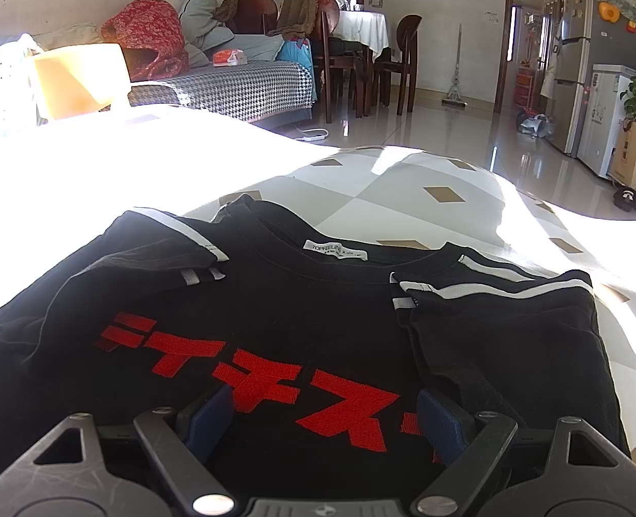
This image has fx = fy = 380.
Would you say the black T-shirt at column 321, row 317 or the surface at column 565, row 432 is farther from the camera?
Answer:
the black T-shirt at column 321, row 317
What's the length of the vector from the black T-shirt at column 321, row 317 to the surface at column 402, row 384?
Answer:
5.5 cm
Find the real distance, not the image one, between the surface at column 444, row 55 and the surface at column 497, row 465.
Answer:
472.8 cm
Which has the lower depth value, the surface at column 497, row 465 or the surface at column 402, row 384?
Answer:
the surface at column 497, row 465
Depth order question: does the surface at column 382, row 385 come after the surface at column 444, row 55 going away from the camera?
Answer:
no
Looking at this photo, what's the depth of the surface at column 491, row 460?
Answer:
6.3 cm
